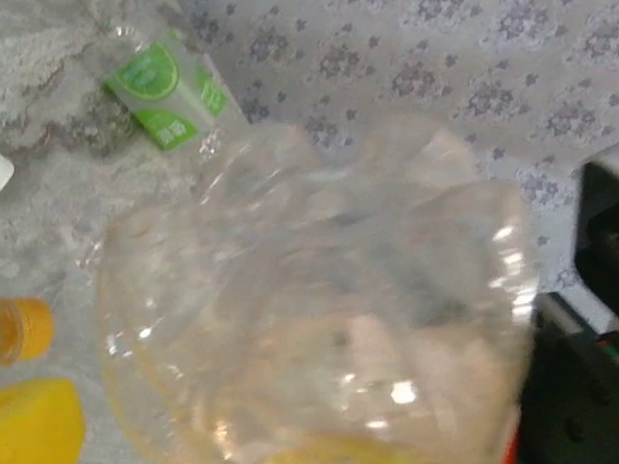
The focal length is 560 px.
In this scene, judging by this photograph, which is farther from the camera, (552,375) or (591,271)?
(552,375)

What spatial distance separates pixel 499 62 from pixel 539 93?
5.3cm

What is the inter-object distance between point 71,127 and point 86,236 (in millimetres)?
81

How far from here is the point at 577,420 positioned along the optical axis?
142 mm

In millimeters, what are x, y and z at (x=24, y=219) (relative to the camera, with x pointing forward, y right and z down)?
(338, -169, -8)

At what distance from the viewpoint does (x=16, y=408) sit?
0.270ft

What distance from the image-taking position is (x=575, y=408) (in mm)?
141

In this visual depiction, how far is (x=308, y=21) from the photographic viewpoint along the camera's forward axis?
61.1 cm

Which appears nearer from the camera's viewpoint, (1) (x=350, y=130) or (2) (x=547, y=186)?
(2) (x=547, y=186)

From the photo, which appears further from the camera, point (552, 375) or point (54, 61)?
point (54, 61)

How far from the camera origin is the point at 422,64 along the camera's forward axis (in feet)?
1.932

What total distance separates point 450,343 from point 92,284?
0.910 feet

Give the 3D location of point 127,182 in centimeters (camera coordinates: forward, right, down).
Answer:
(41.9, -13.5, -3.7)

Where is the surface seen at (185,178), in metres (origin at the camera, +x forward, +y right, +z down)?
(0.474, -0.104, -0.046)

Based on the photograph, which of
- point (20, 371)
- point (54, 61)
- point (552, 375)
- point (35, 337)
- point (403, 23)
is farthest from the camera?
point (403, 23)

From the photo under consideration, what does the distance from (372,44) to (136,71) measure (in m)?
0.285

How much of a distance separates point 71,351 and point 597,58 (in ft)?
1.745

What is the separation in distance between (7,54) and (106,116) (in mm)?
77

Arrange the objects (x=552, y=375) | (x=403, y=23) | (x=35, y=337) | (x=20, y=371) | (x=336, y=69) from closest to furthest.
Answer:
(x=552, y=375) → (x=35, y=337) → (x=20, y=371) → (x=403, y=23) → (x=336, y=69)

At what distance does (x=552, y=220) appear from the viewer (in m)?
0.611

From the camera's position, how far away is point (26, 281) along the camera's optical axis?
0.325m

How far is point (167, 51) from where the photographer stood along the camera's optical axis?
1.372ft

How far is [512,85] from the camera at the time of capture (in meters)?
0.567
